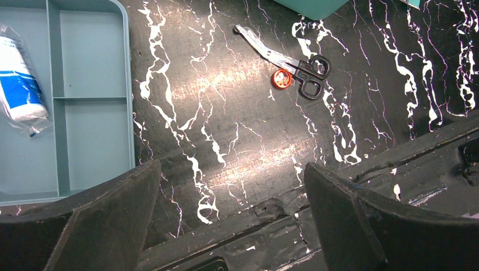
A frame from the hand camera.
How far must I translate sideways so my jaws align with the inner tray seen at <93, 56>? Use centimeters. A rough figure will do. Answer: From here, 16 centimeters to the left.
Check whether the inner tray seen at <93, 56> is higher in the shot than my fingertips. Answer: Yes.
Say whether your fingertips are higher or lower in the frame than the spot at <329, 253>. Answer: In the frame, the fingertips appear higher than the spot at <329, 253>.
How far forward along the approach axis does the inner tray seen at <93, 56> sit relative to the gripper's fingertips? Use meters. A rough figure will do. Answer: Something like 0.17 meters.
